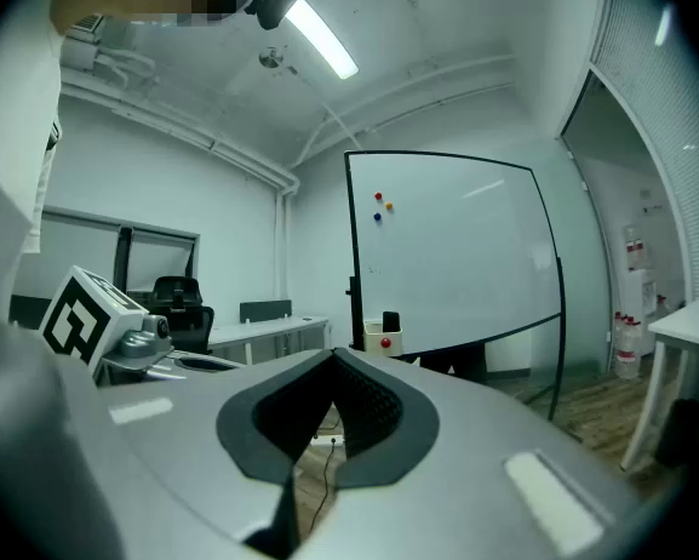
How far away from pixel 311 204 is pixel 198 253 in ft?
5.703

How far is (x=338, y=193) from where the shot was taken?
2.423 m

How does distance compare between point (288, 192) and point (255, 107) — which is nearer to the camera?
point (255, 107)

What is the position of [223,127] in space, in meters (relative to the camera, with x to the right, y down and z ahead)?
(-1.592, -1.934, 1.561)

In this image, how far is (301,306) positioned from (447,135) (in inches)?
119.99

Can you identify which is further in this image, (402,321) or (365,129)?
(365,129)

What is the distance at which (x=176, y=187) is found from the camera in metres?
1.353

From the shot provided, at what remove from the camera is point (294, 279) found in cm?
274.6

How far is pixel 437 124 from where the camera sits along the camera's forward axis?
1.743 meters

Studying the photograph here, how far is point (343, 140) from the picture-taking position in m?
2.400

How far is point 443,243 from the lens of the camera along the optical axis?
72.0cm

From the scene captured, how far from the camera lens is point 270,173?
220.7 cm

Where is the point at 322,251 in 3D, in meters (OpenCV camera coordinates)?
(-0.375, -0.401, 2.535)

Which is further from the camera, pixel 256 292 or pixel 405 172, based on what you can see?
pixel 256 292

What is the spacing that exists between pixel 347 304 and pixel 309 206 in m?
1.598

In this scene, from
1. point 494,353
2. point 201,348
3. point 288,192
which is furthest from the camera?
point 288,192

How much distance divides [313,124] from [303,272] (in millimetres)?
2306

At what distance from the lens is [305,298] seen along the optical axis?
265.9 cm

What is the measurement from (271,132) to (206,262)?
2207 mm

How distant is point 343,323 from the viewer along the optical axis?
240.7 centimetres

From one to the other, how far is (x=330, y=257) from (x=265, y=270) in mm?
954

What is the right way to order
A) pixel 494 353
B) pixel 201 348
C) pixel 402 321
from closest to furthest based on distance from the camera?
1. pixel 402 321
2. pixel 201 348
3. pixel 494 353

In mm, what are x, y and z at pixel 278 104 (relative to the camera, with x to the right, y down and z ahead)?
(-914, -2320, 1694)
